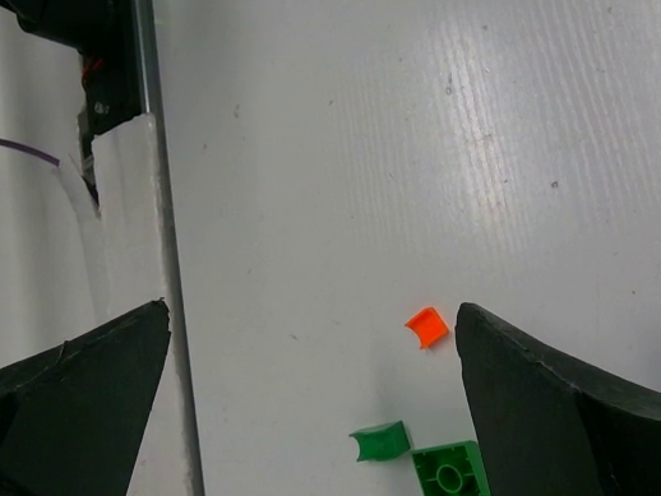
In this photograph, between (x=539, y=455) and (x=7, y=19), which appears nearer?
(x=539, y=455)

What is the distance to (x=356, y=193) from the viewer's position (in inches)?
11.65

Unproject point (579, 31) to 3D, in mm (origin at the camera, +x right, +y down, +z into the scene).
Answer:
(113, -98, 225)

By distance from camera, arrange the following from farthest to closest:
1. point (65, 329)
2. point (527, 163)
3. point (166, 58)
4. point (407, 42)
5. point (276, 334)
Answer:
point (65, 329)
point (166, 58)
point (276, 334)
point (407, 42)
point (527, 163)

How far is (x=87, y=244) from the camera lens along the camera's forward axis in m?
0.486

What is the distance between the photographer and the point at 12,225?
59.8cm

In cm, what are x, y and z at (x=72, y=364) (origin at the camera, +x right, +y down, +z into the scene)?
(-5.0, 2.2, 9.5)

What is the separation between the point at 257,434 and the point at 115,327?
249 mm

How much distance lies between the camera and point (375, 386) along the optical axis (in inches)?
11.28

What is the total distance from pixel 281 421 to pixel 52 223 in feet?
1.213

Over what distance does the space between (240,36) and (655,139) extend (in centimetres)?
27.1

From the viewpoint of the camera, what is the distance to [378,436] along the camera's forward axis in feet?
0.889

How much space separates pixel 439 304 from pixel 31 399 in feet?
0.694

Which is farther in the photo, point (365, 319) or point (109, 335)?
point (365, 319)

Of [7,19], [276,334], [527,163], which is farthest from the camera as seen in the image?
[7,19]

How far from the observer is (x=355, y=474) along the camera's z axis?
0.963 feet

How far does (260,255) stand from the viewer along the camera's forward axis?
343mm

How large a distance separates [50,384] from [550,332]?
20.9 centimetres

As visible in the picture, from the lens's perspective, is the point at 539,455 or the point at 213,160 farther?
the point at 213,160

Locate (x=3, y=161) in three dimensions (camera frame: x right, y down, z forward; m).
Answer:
(-0.407, -0.108, 0.616)

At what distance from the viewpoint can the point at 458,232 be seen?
0.258 metres

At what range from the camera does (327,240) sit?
0.309 m

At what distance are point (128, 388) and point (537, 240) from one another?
0.622 feet
